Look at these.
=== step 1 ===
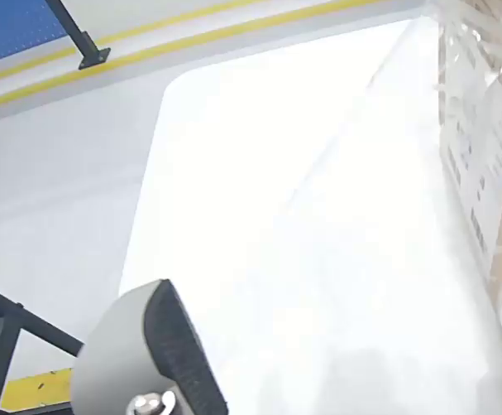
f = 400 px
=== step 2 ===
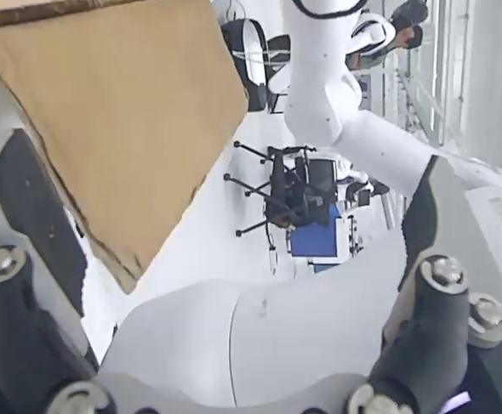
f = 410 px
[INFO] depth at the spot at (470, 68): 641.2 centimetres.
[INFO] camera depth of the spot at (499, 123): 678.7 centimetres.
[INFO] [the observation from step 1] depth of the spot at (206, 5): 210.3 centimetres.
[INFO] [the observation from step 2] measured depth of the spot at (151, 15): 25.5 centimetres.
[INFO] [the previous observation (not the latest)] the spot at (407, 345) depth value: 18.1 centimetres.
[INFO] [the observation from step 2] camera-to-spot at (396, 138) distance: 57.8 centimetres.
